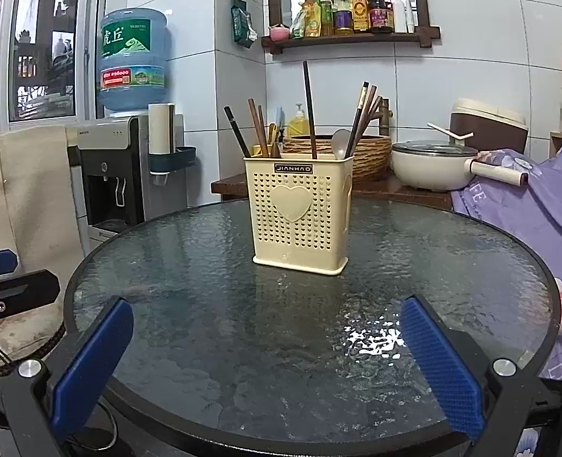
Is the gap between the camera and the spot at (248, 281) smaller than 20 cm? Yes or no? No.
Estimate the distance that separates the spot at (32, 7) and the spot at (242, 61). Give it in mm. Roughly 922 mm.
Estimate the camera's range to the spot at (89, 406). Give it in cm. That's 7.6 cm.
